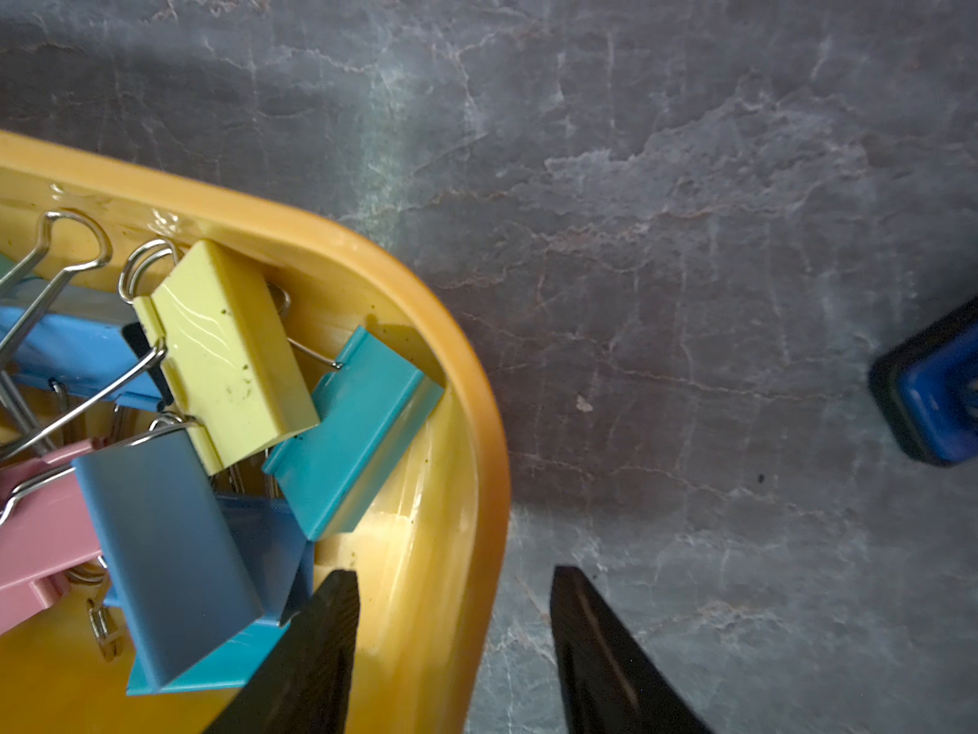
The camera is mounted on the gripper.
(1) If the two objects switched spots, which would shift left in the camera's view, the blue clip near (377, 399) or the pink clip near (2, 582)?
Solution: the blue clip
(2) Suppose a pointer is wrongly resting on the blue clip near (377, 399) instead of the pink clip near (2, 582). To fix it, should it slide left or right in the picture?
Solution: left
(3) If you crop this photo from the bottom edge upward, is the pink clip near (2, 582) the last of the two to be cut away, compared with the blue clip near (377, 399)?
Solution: no
